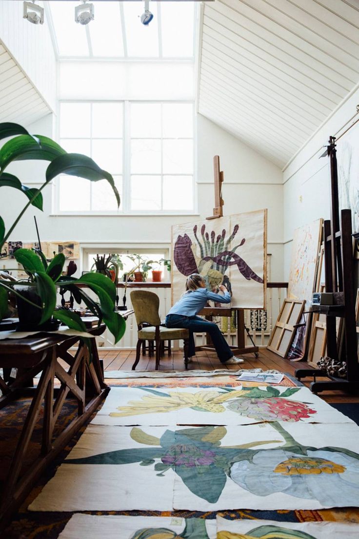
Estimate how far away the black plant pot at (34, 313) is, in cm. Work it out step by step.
Edge pixels: (18, 323), (60, 323)
Actual size ≈ 17.4 cm
Size in the image = 60 - 18 = 42 px
Focal length ≈ 410 px
Distance from the camera = focal length * actual size / size in the image = 410 * 17.4 / 42 = 169.9 cm
